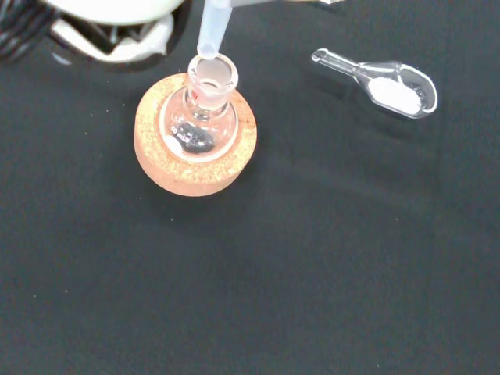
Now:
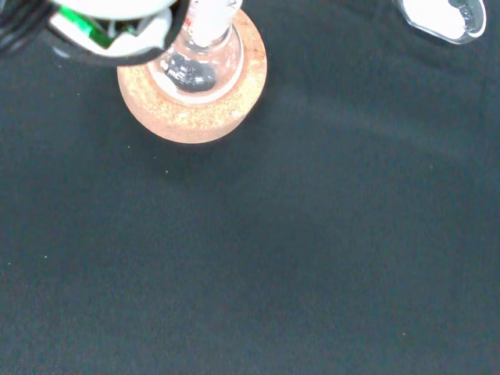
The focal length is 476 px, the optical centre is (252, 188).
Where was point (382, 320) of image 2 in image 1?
[358, 354]
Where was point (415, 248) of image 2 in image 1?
[385, 290]
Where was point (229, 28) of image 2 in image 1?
[227, 103]
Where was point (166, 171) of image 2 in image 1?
[171, 219]
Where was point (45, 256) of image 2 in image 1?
[66, 290]
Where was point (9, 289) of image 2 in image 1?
[34, 318]
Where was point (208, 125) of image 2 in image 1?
[208, 180]
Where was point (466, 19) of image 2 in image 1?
[421, 98]
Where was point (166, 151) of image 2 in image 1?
[171, 203]
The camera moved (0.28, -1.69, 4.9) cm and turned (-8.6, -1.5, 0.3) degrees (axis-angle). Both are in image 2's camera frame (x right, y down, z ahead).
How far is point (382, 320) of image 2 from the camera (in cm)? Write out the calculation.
Match in image 1: (358, 354)
Lens distortion: small
Without the rotation = (358, 354) rotated by (8.6, 1.5, -0.3) degrees = (367, 277)
Disparity in y = 277 - 320 = -43 px
Pixels from centre = 277 - 188 = 89 px
Depth = (focal length * move down - pixels from centre * move ahead) / disparity = (476 * (-1.69) - 89 * 4.9) / (-43) = (-804.44 - 436.1) / (-43) = -1240.54 / (-43) = 28.8 cm
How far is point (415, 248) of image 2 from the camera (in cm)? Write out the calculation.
Match in image 1: (385, 290)
Lens distortion: small
Without the rotation = (385, 290) rotated by (8.6, 1.5, -0.3) degrees = (396, 217)
Disparity in y = 217 - 248 = -31 px
Pixels from centre = 217 - 188 = 29 px
Depth = (focal length * move down - pixels from centre * move ahead) / disparity = (476 * (-1.69) - 29 * 4.9) / (-31) = (-804.44 - 142.1) / (-31) = -946.54 / (-31) = 30.5 cm
